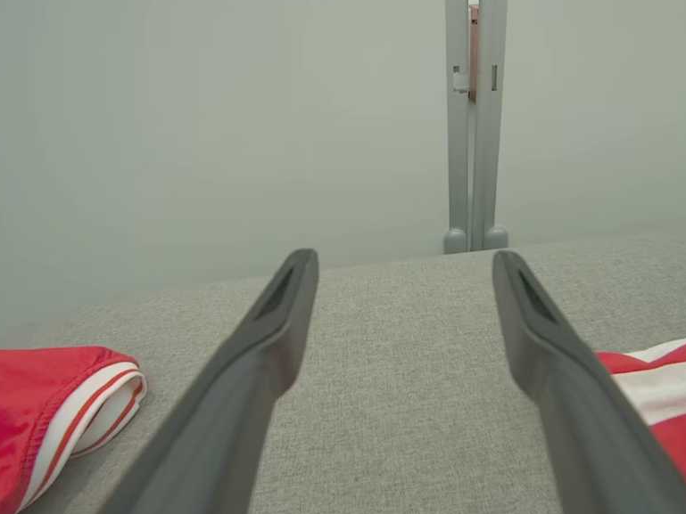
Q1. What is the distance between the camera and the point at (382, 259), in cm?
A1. 74.6

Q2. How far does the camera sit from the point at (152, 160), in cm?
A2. 66.2

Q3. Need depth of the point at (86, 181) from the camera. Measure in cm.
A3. 67.8

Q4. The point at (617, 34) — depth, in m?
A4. 0.555

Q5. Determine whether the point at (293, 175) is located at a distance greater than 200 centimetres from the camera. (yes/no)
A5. No

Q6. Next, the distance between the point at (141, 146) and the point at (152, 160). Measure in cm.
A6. 2.4

